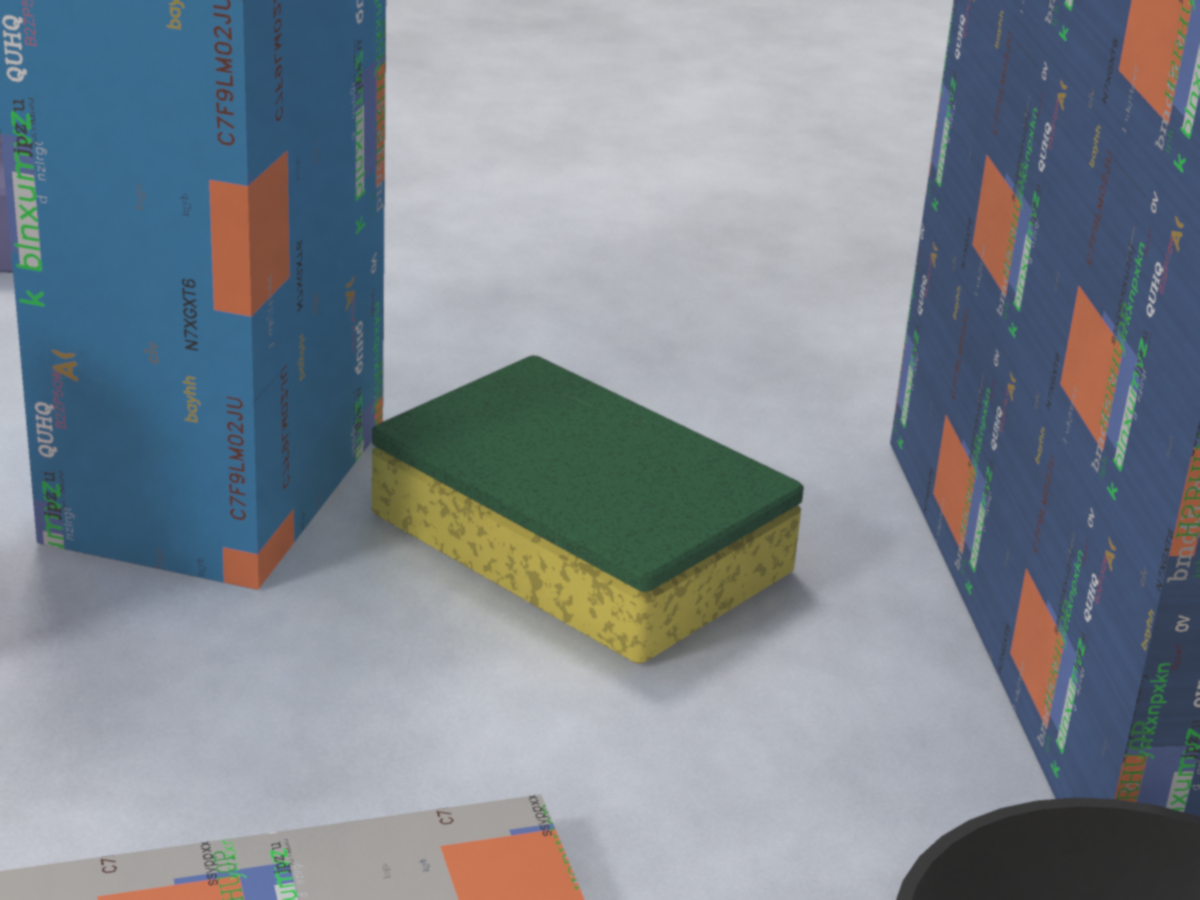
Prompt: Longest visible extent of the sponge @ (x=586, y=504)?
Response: 112 mm.

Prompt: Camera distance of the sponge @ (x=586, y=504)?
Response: 567 mm.

